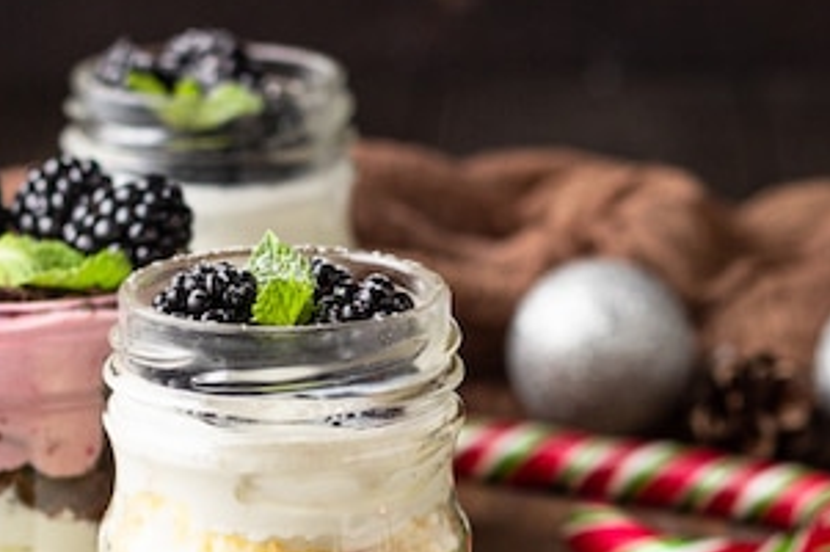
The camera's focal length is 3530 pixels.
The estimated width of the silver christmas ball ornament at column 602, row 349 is 4.8 cm.
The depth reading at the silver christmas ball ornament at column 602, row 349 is 87.1 cm.
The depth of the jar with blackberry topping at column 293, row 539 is 59.7 cm.
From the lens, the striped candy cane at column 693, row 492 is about 84.6 cm away.
